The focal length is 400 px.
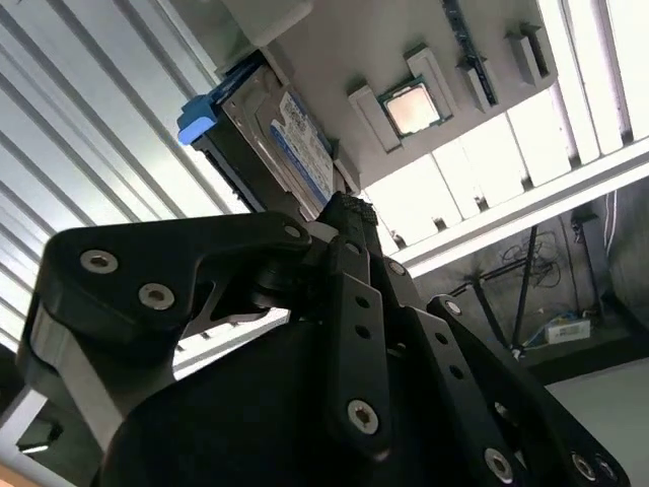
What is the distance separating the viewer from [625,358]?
57.26 inches

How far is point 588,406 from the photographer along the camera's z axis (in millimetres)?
1432

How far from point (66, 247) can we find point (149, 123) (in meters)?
0.285

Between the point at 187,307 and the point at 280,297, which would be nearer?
the point at 187,307

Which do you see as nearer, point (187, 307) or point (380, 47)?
point (187, 307)

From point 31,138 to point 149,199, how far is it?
0.340ft

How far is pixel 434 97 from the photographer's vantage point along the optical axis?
28.9 cm

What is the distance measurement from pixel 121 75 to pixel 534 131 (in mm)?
325

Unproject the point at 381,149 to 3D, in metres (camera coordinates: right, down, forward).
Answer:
(0.046, -0.071, 0.312)

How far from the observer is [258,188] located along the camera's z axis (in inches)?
7.12

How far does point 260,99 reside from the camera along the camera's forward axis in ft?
0.675

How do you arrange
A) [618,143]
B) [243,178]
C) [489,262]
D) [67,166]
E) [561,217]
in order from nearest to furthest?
1. [243,178]
2. [618,143]
3. [67,166]
4. [561,217]
5. [489,262]

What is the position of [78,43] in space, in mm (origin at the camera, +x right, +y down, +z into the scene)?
(-179, -146, 292)

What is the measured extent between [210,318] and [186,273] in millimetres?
24

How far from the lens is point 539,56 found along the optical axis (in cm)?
26.3

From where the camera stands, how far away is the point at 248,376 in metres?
0.070

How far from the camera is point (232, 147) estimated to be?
6.73 inches

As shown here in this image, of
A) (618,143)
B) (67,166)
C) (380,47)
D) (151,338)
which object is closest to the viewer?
(151,338)

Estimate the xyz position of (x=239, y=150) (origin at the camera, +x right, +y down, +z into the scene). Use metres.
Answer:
(-0.035, -0.039, 0.171)

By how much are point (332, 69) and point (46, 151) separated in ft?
0.824

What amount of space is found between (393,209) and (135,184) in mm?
229

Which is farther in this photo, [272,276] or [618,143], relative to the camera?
[618,143]

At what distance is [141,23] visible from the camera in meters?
0.285
